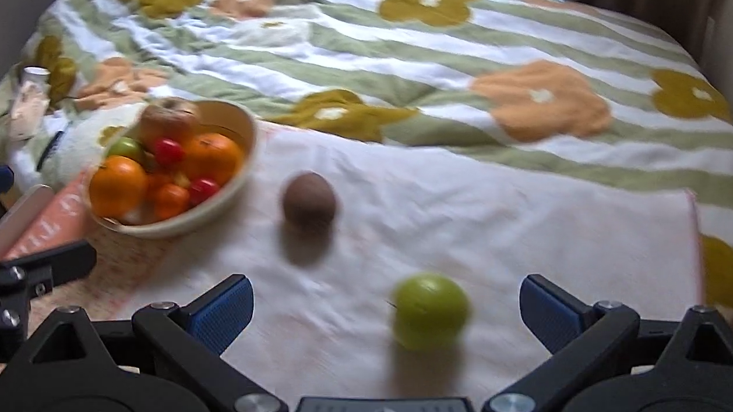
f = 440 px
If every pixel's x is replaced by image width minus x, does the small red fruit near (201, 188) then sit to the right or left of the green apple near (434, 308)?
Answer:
right
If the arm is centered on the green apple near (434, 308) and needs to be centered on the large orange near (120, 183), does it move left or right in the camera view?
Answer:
left
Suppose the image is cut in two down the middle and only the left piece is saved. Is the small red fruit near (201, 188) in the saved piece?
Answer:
yes
